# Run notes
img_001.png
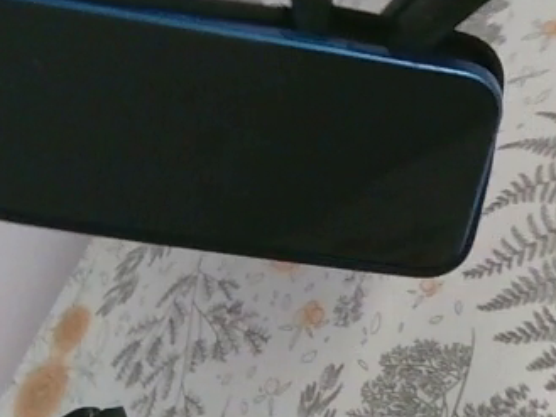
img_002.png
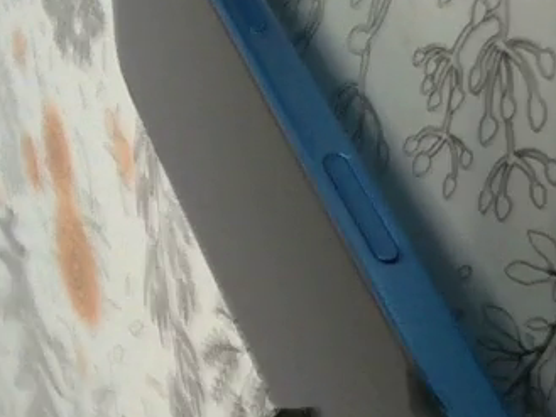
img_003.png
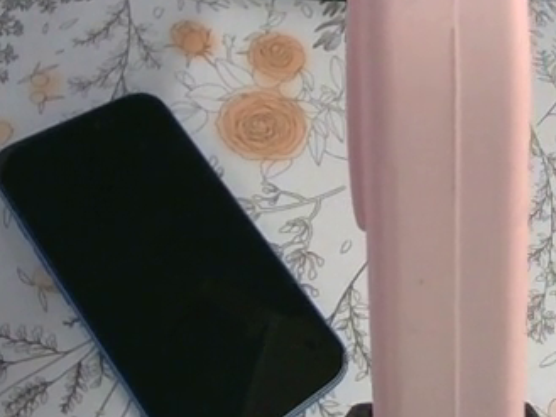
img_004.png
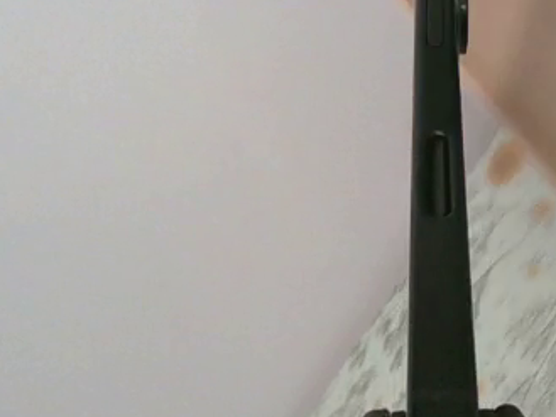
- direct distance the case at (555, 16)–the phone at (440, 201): 17.8 centimetres
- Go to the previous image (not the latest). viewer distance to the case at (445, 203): 5.5 centimetres
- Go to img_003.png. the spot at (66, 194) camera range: 29.8 centimetres
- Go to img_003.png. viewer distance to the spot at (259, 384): 27.0 centimetres
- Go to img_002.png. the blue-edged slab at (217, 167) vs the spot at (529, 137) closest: the spot at (529, 137)
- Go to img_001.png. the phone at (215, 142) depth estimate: 20.6 centimetres
